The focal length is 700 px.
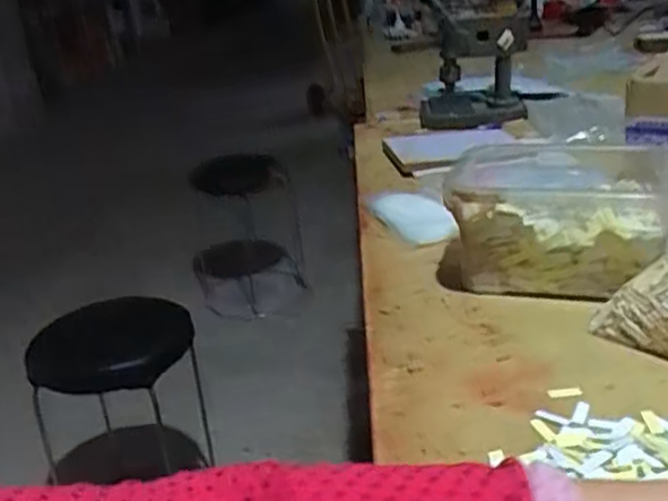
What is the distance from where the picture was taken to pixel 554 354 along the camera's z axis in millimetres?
629

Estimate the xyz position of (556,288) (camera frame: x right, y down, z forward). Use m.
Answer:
(0.228, 0.039, 0.711)

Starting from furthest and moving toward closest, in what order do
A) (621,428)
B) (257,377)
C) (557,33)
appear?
(557,33) > (257,377) > (621,428)

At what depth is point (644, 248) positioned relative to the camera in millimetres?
668

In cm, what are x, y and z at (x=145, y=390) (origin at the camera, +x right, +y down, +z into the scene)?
(-31.5, 23.4, 117.5)

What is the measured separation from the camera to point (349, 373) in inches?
74.20

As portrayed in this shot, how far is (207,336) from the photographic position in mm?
1982

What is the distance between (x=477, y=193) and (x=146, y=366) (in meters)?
0.69

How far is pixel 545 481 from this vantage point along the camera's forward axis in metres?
0.33

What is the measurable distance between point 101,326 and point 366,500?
3.407 feet

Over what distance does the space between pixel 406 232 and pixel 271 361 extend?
1121 millimetres

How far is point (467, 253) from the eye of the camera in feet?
2.40

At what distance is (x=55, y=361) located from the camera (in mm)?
1177

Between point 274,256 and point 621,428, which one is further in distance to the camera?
point 274,256

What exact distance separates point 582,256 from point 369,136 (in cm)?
69.8

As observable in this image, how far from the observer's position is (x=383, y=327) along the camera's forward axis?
27.49 inches

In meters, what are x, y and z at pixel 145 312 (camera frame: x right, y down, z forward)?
(-0.351, 0.116, 1.312)

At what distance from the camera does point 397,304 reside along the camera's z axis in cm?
73.8

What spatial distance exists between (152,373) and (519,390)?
0.73 meters

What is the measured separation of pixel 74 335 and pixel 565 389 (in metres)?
0.91

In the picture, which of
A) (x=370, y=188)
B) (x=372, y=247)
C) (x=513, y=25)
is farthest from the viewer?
(x=513, y=25)

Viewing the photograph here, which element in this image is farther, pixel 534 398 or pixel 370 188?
pixel 370 188

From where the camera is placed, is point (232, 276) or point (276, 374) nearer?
point (276, 374)
